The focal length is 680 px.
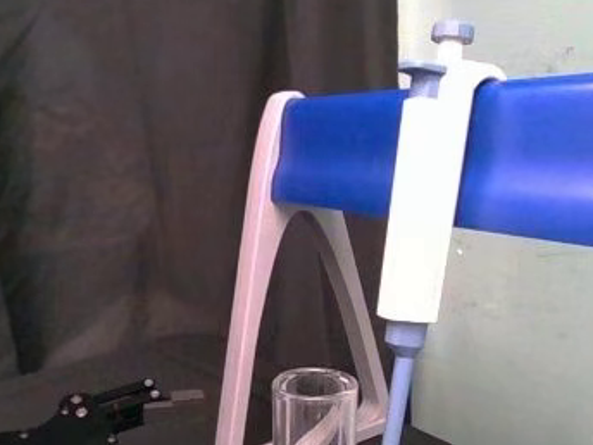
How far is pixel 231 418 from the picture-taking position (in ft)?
1.58

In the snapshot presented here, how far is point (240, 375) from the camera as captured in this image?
1.568 feet

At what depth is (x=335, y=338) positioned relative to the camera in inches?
35.84

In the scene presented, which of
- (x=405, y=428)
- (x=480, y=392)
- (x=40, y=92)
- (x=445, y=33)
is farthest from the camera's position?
(x=480, y=392)

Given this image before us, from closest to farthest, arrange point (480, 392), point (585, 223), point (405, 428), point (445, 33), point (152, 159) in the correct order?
point (585, 223) < point (445, 33) < point (405, 428) < point (152, 159) < point (480, 392)

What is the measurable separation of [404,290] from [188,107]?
20.89 inches

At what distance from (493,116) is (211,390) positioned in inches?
16.90

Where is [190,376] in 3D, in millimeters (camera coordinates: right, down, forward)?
(-110, 160, 685)

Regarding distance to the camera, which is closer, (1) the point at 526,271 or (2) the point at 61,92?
(2) the point at 61,92

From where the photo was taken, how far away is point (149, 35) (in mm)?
757

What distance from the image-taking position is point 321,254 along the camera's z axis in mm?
517

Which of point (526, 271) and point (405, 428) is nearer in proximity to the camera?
point (405, 428)

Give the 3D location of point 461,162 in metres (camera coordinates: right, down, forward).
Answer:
(0.074, -0.026, 0.316)

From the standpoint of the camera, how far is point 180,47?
77.5 cm

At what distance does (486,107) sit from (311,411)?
0.736ft

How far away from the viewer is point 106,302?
78.4 cm

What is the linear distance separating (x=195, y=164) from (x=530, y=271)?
407 millimetres

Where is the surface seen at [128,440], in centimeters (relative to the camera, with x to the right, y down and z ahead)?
(-14.2, 18.4, 55.0)

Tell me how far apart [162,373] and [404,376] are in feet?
1.41

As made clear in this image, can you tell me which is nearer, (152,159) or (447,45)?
(447,45)

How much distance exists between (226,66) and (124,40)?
0.12 metres

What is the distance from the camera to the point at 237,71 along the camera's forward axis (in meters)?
0.81

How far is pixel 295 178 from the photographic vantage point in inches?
17.45
